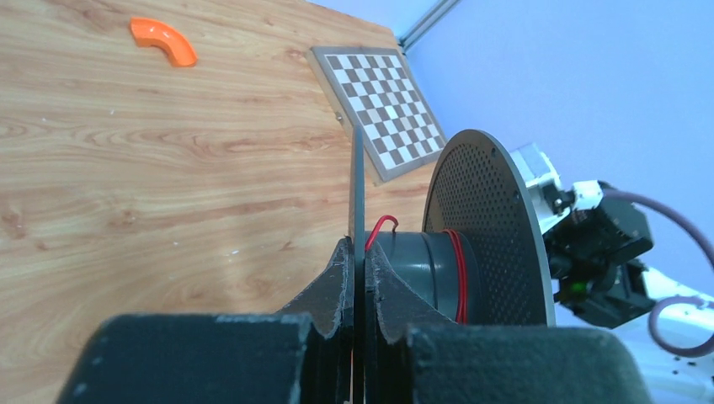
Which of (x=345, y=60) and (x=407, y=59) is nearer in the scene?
(x=345, y=60)

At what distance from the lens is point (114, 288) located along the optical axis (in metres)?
0.36

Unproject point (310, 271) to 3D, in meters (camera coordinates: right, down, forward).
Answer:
(-0.076, 0.094, 0.518)

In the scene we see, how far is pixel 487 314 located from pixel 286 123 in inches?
20.18

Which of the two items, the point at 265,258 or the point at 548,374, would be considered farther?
the point at 265,258

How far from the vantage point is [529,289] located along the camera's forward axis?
0.13m

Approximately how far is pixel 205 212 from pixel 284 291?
0.14 meters

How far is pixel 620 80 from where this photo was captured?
0.70 metres

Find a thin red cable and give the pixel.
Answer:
[461, 273]

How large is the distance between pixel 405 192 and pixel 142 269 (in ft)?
1.57

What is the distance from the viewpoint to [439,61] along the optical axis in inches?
37.81

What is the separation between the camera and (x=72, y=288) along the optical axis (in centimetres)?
34.3

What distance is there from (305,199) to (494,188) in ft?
1.42

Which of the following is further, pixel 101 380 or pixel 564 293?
pixel 564 293

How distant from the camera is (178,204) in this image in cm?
43.6

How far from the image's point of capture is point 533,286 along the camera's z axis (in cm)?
12.3

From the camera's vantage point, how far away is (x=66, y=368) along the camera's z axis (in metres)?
0.32

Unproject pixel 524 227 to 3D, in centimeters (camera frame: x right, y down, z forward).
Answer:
(5.9, 0.8, 13.2)
